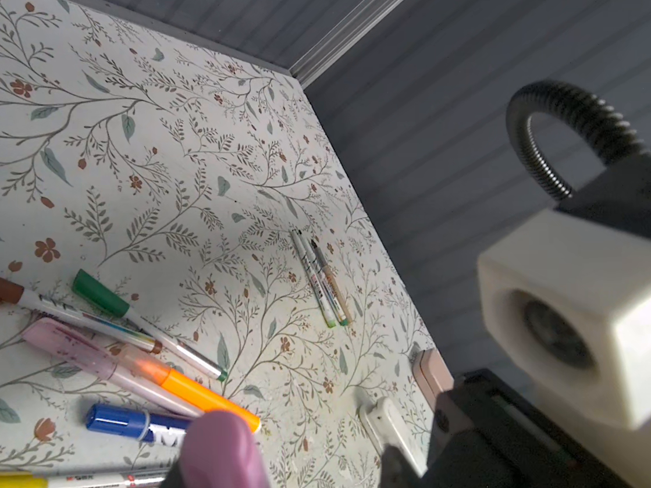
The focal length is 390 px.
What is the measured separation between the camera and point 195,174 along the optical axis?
1.375ft

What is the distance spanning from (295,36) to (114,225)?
573 millimetres

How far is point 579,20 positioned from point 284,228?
56.8 centimetres

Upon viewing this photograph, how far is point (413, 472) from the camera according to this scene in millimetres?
85

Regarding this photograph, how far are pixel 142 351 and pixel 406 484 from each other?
0.788ft

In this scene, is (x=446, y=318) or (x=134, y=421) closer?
(x=134, y=421)

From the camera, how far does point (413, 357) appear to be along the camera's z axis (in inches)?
26.58

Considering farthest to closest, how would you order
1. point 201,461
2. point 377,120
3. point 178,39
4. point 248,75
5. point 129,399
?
point 377,120 > point 248,75 > point 178,39 > point 129,399 > point 201,461

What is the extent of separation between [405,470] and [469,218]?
2.445 ft

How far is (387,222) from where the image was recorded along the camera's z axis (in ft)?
2.782

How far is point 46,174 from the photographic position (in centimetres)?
27.6

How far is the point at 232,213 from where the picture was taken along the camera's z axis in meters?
0.442

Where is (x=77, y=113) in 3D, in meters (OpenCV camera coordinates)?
(-0.217, -0.106, 0.321)

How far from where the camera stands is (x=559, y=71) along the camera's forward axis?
2.245 feet

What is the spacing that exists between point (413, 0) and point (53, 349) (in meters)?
0.788

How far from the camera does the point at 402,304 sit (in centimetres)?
73.1

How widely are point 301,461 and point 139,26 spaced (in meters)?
0.495

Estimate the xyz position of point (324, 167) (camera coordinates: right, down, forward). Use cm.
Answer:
(-0.5, -13.0, 71.7)

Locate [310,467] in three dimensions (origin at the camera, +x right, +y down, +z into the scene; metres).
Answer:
(-0.016, 0.201, 0.375)

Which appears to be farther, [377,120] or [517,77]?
[377,120]

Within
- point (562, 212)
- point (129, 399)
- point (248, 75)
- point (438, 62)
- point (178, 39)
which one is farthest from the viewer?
point (438, 62)

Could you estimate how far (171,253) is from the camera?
1.128 feet

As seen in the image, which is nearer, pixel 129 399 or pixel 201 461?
pixel 201 461
